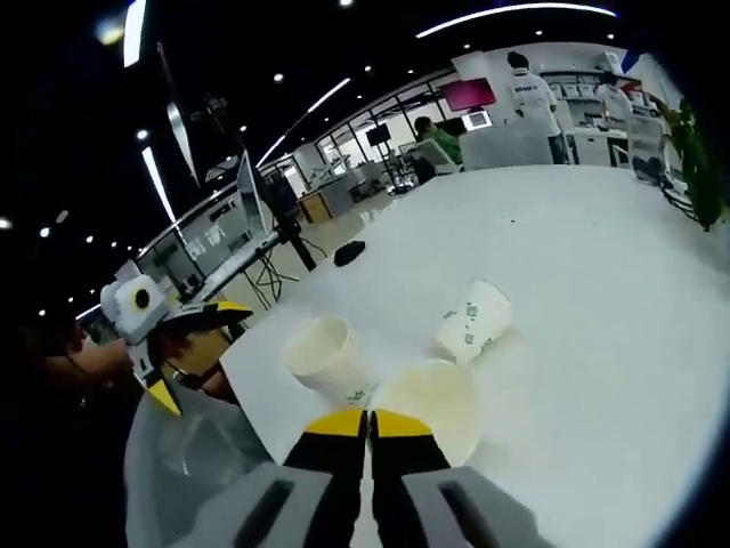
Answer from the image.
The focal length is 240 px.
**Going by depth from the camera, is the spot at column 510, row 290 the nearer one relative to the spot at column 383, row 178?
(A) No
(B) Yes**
B

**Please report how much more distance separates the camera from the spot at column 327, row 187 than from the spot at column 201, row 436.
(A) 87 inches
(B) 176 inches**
B

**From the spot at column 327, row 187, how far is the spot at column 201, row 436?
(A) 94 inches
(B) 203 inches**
B

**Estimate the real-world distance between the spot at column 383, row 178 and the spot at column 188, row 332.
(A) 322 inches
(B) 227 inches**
B

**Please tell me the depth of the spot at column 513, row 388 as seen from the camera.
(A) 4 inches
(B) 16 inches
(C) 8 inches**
C

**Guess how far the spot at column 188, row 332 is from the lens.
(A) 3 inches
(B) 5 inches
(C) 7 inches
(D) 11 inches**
D

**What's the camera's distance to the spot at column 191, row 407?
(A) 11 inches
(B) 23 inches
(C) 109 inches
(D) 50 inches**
A

